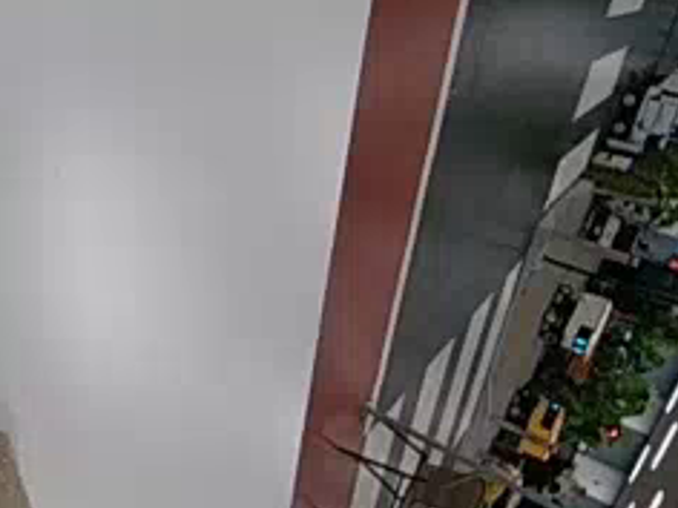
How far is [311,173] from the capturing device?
17.95 inches

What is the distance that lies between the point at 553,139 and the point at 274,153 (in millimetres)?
5653

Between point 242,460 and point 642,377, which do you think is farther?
point 642,377

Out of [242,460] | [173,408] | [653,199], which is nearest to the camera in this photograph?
[173,408]

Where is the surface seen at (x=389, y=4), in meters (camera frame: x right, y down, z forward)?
(0.177, -0.936, 2.401)

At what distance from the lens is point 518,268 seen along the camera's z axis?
20.582ft

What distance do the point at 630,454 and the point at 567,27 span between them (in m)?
7.813

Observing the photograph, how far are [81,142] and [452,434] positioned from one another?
6209 millimetres

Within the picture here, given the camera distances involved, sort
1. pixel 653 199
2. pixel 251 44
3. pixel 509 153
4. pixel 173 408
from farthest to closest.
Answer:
pixel 653 199 > pixel 509 153 > pixel 173 408 > pixel 251 44

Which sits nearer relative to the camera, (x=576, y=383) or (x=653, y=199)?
(x=653, y=199)

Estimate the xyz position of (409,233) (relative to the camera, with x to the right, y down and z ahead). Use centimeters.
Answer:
(35.3, -10.5, 338.3)

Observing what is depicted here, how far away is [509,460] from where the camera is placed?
8456mm

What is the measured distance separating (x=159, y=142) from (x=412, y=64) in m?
2.598

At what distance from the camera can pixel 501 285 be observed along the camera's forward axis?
5.876 metres

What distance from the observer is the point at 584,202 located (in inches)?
319.43

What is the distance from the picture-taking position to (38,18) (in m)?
0.223

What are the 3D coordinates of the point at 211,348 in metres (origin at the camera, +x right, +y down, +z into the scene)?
(-0.088, 0.065, 0.415)

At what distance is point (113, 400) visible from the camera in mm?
339

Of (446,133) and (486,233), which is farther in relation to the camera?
(486,233)

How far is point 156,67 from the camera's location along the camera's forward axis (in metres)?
0.286

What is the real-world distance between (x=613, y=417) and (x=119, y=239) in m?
10.566

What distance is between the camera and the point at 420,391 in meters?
4.681

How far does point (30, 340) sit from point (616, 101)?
858.3 cm
